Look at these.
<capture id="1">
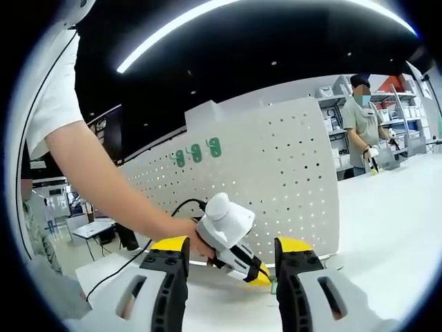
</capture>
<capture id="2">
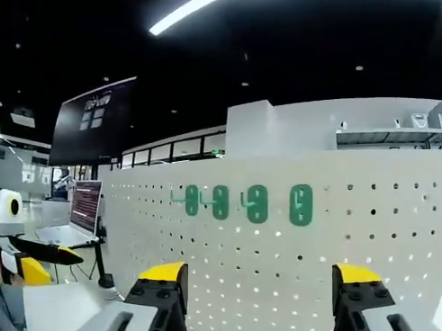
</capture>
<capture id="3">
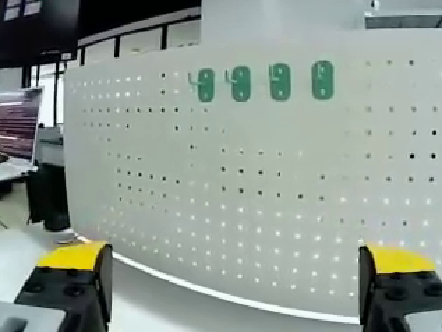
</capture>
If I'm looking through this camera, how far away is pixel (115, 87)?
47 centimeters
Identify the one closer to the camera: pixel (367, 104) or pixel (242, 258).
pixel (367, 104)
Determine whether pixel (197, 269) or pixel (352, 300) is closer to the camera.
pixel (352, 300)
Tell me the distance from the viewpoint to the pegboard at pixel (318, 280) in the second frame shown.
16 centimeters
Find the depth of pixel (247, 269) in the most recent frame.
40 centimeters
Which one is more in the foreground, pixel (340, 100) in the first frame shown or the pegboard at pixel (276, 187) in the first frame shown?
the pegboard at pixel (276, 187) in the first frame shown
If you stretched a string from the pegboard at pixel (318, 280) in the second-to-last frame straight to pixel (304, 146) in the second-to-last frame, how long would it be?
263 centimeters
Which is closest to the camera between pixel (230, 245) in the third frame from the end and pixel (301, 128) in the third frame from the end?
pixel (230, 245) in the third frame from the end
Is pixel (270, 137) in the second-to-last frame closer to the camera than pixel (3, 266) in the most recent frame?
no
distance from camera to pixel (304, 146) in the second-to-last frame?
253 centimeters
